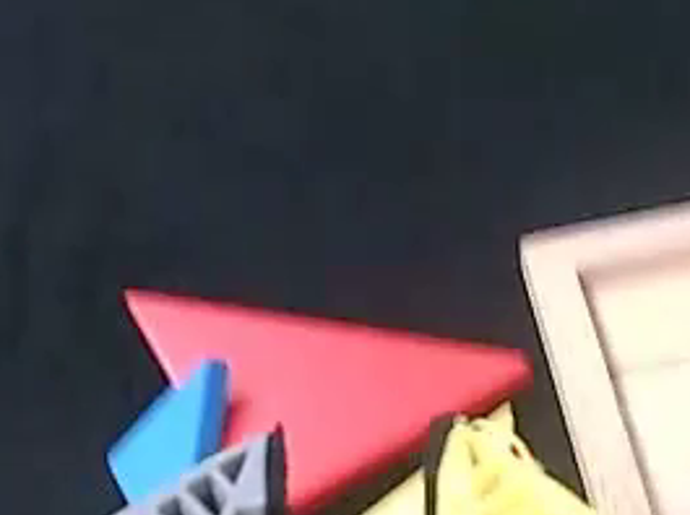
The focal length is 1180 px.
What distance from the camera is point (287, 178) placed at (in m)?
0.29

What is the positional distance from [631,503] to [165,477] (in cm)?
9.4

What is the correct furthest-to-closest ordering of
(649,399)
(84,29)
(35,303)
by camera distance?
1. (84,29)
2. (35,303)
3. (649,399)

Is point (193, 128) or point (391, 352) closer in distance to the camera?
point (391, 352)

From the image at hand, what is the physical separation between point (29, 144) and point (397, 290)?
0.363 feet

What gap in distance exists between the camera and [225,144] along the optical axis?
0.30 metres

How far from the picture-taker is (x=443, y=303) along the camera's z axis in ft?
0.88

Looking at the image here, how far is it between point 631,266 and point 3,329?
147 mm

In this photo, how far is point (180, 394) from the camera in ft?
0.82

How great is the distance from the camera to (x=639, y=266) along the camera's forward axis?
0.26 meters

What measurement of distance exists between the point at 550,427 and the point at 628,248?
0.04 metres

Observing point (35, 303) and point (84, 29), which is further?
point (84, 29)

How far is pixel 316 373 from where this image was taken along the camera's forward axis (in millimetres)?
258

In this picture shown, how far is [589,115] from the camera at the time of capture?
291 mm

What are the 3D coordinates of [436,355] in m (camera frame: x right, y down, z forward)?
(0.020, 0.021, 0.256)

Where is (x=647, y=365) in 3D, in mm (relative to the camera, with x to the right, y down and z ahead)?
(63, 23, 250)

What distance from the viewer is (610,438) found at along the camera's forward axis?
9.36 inches

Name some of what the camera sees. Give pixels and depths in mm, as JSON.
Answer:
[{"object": "red triangle", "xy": [316, 378], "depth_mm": 258}]
